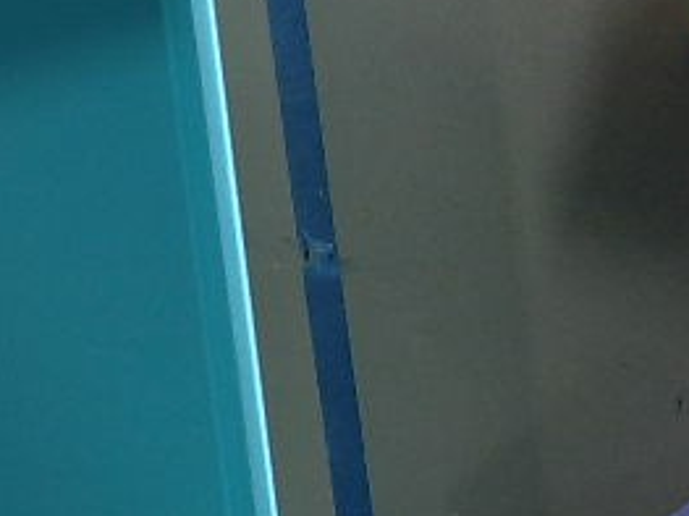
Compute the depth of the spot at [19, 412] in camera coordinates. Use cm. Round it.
32 cm
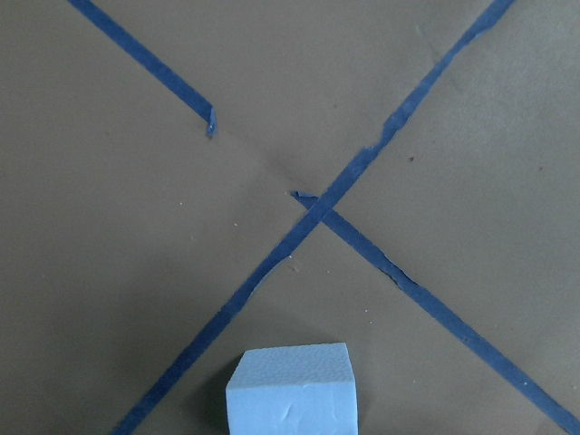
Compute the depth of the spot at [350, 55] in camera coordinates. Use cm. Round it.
24 cm
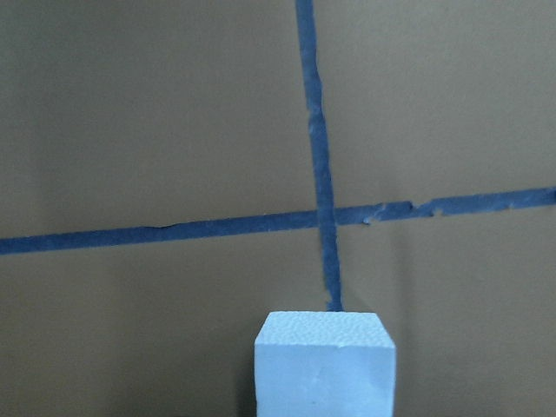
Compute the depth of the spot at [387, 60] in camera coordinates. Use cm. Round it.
23 cm
